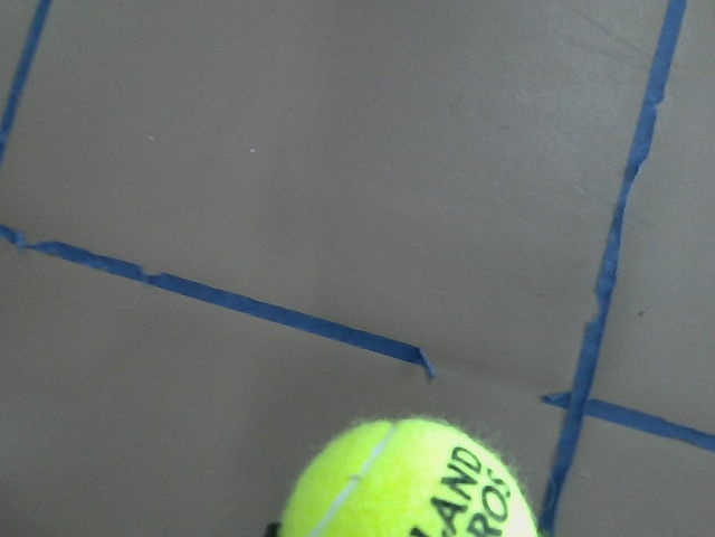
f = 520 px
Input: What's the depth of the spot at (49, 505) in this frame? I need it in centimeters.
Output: I'd say 32.0 centimeters.
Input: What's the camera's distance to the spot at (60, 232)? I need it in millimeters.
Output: It's roughly 338 millimeters from the lens.
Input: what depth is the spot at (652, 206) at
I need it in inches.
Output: About 11.5 inches.
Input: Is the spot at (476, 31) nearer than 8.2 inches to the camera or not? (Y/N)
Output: N
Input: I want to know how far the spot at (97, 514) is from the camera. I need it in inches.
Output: That's 12.4 inches.
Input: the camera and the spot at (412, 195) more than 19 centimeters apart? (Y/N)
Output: Y
